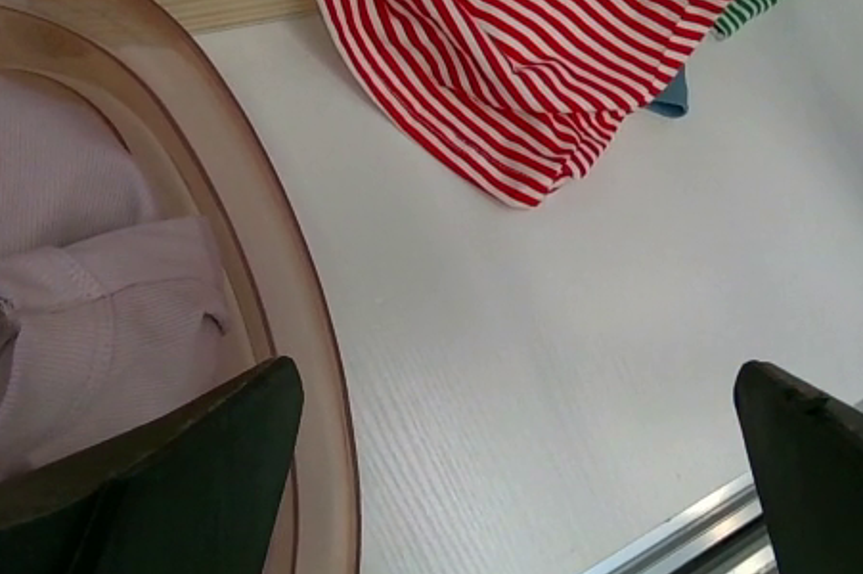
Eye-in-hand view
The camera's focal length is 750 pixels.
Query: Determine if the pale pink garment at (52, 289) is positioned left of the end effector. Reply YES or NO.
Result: YES.
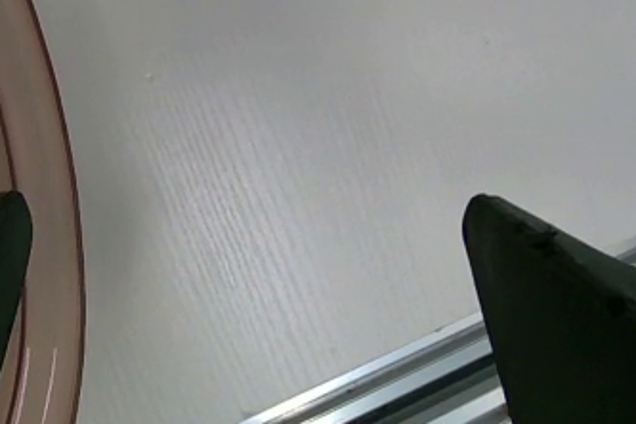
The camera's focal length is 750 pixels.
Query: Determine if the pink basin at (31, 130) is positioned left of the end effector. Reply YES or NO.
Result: YES.
